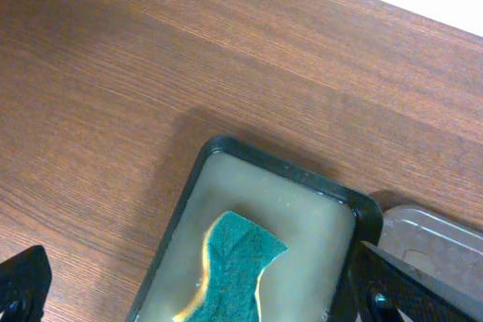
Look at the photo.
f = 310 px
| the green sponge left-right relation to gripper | right |
